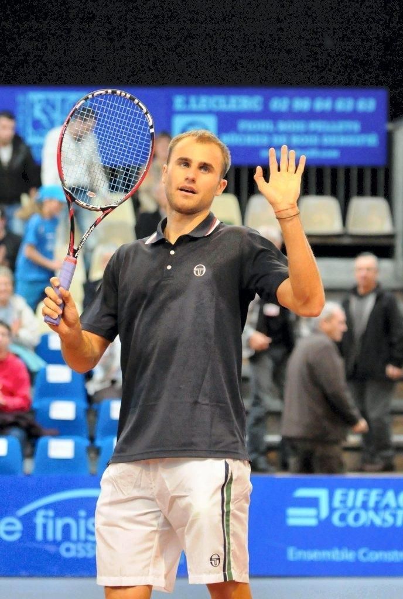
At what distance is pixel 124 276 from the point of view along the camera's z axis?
243 inches

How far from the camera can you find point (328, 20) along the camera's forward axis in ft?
69.2

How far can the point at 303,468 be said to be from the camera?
1347 cm

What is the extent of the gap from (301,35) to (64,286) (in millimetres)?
15689

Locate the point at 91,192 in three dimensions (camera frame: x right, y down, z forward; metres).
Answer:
(-0.38, -0.37, 6.73)

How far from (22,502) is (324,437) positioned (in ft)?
8.24

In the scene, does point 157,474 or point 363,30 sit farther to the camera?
point 363,30

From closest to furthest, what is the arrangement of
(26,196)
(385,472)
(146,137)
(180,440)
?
(180,440), (146,137), (385,472), (26,196)

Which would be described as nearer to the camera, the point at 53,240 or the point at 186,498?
the point at 186,498

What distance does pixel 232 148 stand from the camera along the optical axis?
62.2ft

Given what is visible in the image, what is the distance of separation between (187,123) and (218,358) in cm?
1280

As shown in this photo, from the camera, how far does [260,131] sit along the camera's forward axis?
18891 mm

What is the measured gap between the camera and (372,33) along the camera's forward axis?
21109mm

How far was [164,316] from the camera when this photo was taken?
589 cm

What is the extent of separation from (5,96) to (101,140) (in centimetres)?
1067

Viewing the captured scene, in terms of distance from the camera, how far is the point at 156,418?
580 centimetres

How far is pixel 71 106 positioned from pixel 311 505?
7.12 m

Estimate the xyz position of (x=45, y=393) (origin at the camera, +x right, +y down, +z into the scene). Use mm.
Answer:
(-1144, 693, 14305)

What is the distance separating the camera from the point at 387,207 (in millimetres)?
20125

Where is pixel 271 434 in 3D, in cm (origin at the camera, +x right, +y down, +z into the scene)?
(57, 109, 1579)

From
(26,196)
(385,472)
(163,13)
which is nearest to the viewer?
(385,472)

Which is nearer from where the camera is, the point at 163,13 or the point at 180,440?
the point at 180,440

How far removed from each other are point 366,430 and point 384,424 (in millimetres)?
1078
